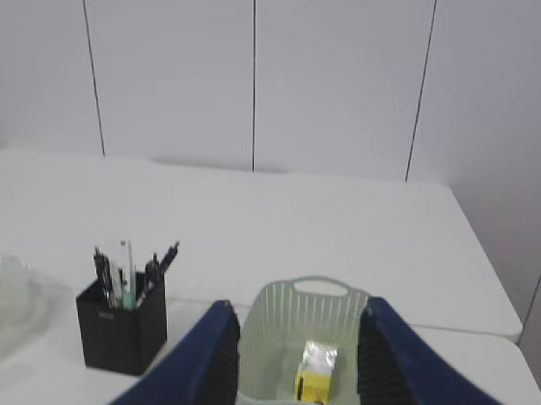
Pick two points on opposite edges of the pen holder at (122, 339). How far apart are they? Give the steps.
Physical span ~ 9.9 cm
Edge pixels: (80, 329), (166, 326)
Span in the image = sqrt((166 - 80)**2 + (329 - 326)**2) = 86 px
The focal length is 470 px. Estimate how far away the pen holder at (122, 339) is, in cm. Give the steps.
Distance from the camera = focal length * physical span / span in the image = 470 * 9.9 / 86 = 54.1 cm
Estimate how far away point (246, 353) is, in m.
0.533
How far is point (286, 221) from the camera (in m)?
0.977
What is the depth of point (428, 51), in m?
1.057
